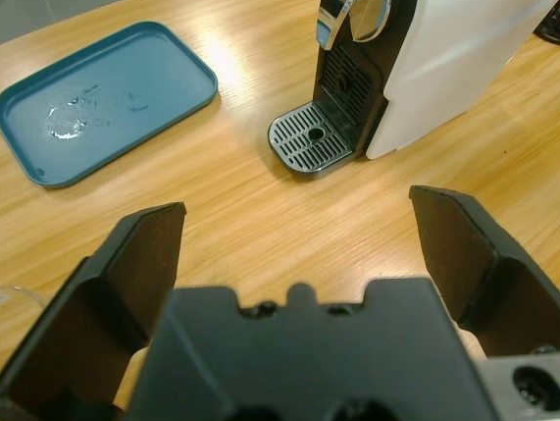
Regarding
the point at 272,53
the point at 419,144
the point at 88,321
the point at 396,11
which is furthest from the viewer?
the point at 272,53

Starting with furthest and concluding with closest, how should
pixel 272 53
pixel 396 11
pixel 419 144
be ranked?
pixel 272 53, pixel 419 144, pixel 396 11

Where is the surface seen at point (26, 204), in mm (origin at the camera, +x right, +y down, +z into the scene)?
(-267, -6, 319)

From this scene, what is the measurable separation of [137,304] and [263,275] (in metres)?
0.21

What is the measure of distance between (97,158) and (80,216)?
2.71 inches

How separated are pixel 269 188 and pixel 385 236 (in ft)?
0.46

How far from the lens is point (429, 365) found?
0.04 metres

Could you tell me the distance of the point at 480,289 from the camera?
0.07 metres

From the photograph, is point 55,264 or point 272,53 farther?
point 272,53

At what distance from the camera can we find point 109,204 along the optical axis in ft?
1.05

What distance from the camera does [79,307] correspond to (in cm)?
6.9

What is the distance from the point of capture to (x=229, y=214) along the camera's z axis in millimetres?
319

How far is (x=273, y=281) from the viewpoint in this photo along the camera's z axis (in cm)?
28.9

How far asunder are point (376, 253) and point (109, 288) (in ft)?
0.89

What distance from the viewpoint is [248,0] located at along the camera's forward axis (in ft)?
1.52

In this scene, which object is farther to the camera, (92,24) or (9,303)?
(92,24)

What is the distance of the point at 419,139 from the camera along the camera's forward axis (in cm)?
36.3

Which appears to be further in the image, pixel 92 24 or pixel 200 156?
pixel 92 24

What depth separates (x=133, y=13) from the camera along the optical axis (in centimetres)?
44.4

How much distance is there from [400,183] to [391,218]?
0.159 ft

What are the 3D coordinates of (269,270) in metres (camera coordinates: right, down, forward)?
(-0.011, 0.061, 0.293)

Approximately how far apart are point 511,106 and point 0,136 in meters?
0.65

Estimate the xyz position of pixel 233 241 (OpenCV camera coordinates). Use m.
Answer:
(-0.048, 0.033, 0.305)
